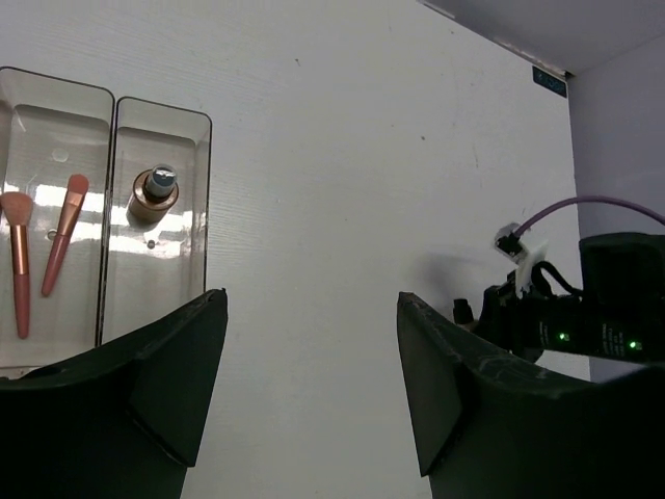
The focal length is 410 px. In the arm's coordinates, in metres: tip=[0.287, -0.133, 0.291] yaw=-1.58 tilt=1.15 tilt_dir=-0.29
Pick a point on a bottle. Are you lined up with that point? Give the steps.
Bottle: at (153, 198)
Where the gripper would land if lowered straight down: (165, 317)
Gap right in the picture ~ -0.029 m
Gap up in the picture ~ 0.094 m
Picture right, in the arm's axes = (cos(yaw), sin(yaw)) = (cos(-1.58), sin(-1.58)) = (-0.009, -1.000)
Picture up, in the arm's axes = (-sin(yaw), cos(yaw)) = (1.000, -0.009)
Move = gap right * picture right + gap up * picture up = -0.029 * (-0.009, -1.000) + 0.094 * (1.000, -0.009) = (0.094, 0.028) m
Goal = tip + move = (0.287, -0.133) + (0.094, 0.028) = (0.381, -0.105) m
Distance to move = sqrt(0.094**2 + 0.028**2) = 0.098 m
Lined up (within 0.02 m)? 0.098 >= 0.02, so no
